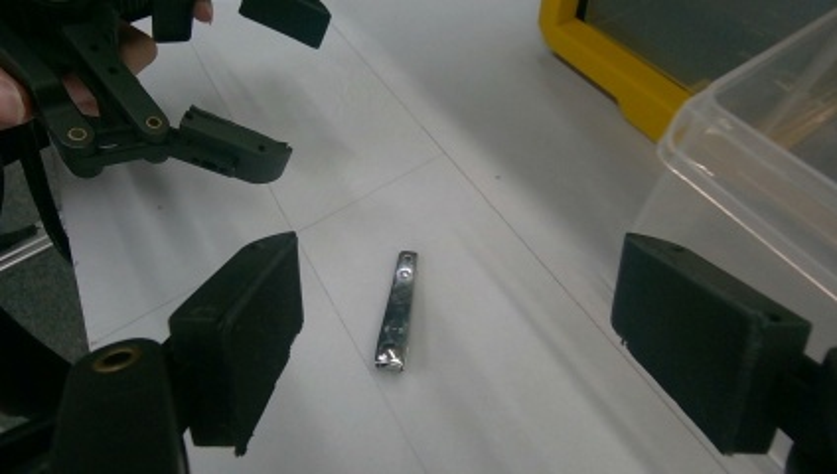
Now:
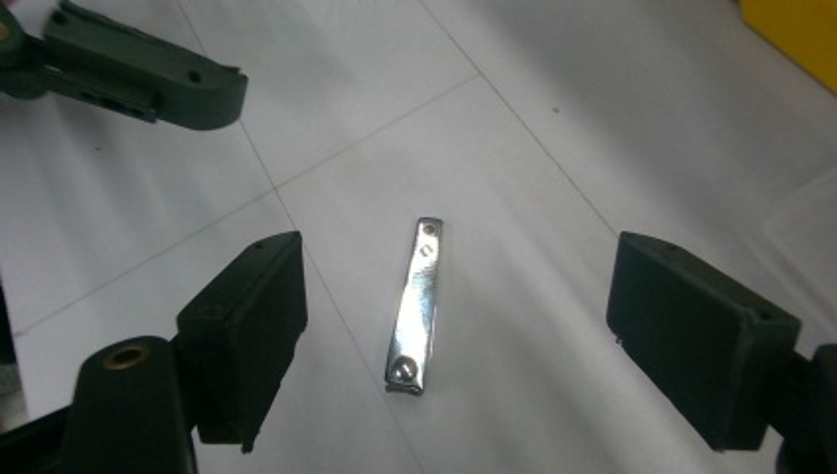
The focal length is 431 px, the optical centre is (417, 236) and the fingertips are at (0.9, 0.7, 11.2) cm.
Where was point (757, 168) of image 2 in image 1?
[638, 215]
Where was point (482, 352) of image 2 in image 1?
[446, 344]
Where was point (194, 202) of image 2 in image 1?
[234, 244]
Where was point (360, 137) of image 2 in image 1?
[358, 196]
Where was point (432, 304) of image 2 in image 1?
[409, 309]
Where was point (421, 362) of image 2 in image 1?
[402, 348]
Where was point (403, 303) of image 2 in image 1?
[388, 308]
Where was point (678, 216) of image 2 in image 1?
[585, 248]
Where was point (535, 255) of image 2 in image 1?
[485, 277]
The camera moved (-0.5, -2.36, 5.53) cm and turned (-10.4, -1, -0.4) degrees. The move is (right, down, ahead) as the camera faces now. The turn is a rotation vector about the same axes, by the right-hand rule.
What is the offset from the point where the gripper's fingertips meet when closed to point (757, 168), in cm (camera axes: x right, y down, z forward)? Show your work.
Same point in image 1: (638, 215)
Lens distortion: small
Without the rotation = (638, 215) rotated by (10.4, 1, 0.4) degrees = (654, 136)
Disparity in x = 654 − 757 = -103 px
Pixels from centre = 654 − 417 = 237 px
Depth = (focal length × move right − pixels from centre × move ahead) ÷ disparity = (431 × (-0.5) − 237 × 5.53) ÷ (-103) = (-215.5 − 1310.61) ÷ (-103) = -1526.11 ÷ (-103) = 14.8 cm
Right of the camera ≈ 11.8 cm
Down from the camera ≈ -2.4 cm
From the fingertips = (right, down, depth) − fingertips = (11.8, -2.4, 14.8) − (0.9, 0.7, 11.2) = (10.9, -3.1, 3.6) cm
Between the fingers? no
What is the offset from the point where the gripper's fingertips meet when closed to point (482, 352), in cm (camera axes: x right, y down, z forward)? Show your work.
Same point in image 1: (446, 344)
Lens distortion: small
Without the rotation = (446, 344) rotated by (10.4, 1, 0.4) degrees = (452, 264)
Disparity in y = 264 − 352 = -88 px
Pixels from centre = 264 − 236 = 28 px
Depth = (focal length × move down − pixels from centre × move ahead) ÷ disparity = (431 × (-2.36) − 28 × 5.53) ÷ (-88) = (-1017.16 − 154.84) ÷ (-88) = -1172 ÷ (-88) = 13.3 cm
Right of the camera = (x − centre x) × depth ÷ focal length = (482 − 417) × 13.3 ÷ 431 = 2.0 cm
Down from the camera = (y − centre y) × depth ÷ focal length = (352 − 236) × 13.3 ÷ 431 = 3.6 cm
From the fingertips = (right, down, depth) − fingertips = (2.0, 3.6, 13.3) − (0.9, 0.7, 11.2) = (1.1, 2.9, 2.1) cm
Between the fingers? no
